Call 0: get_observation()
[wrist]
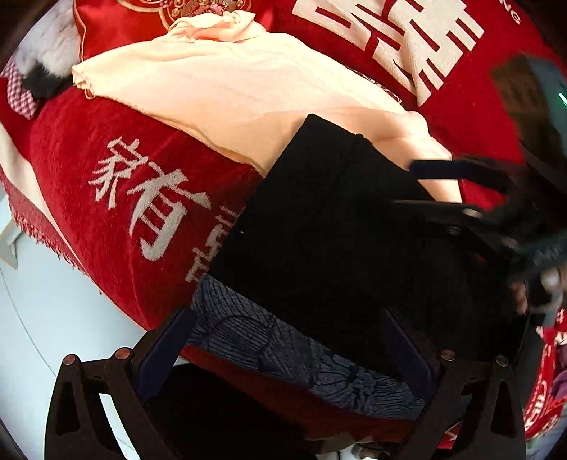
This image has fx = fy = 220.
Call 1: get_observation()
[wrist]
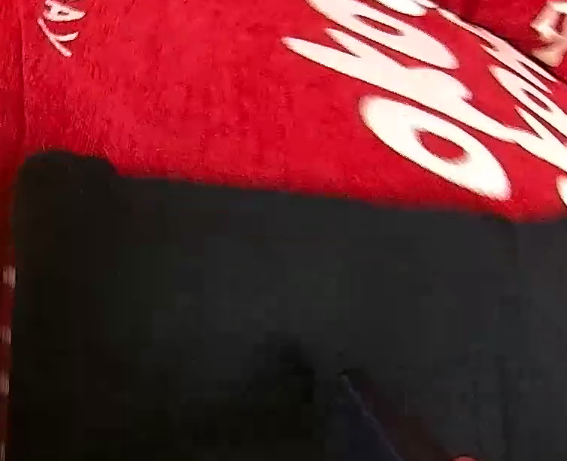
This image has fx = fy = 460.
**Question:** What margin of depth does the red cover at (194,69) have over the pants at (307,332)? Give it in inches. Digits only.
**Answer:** 4.6

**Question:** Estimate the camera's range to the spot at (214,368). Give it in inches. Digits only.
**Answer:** 5.1

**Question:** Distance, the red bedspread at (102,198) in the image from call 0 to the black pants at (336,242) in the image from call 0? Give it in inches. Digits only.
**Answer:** 7.2

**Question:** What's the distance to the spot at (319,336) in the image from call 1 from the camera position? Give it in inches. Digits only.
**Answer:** 5.5

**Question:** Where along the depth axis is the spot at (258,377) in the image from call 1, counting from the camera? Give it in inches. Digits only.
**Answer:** 5.2

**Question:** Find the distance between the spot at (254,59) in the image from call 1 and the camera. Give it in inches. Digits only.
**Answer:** 10.9

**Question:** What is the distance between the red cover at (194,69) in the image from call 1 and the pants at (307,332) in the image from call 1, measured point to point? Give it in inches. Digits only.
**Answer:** 7.2

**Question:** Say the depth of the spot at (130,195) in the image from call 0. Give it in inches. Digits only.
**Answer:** 5.3

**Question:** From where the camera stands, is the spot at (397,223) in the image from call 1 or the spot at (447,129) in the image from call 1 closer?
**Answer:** spot at (397,223) in the image from call 1

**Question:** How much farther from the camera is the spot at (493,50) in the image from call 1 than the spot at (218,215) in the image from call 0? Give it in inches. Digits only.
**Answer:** 11.9

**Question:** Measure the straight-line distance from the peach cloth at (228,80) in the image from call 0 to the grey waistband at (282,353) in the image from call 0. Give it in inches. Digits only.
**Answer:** 9.8

